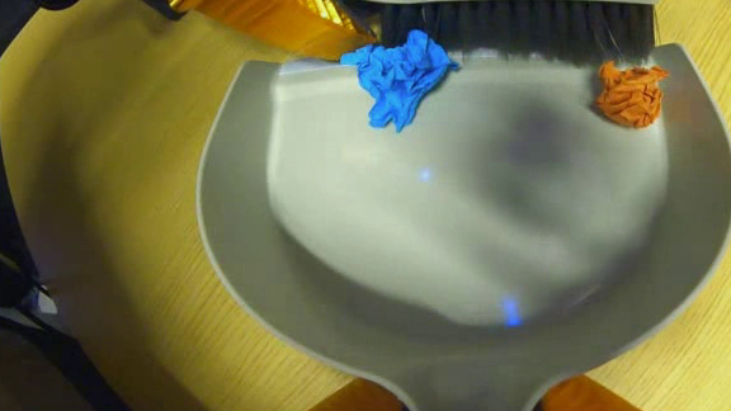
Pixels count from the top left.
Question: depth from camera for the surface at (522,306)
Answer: 153 millimeters

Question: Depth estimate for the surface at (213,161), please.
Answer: 174 millimeters

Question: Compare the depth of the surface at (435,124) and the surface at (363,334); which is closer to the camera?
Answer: the surface at (363,334)

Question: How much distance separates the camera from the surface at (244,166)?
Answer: 188 millimeters

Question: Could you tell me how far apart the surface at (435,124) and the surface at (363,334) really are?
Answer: 108 millimeters

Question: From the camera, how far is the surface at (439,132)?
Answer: 178 millimeters

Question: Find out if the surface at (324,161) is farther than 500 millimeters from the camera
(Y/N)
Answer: N

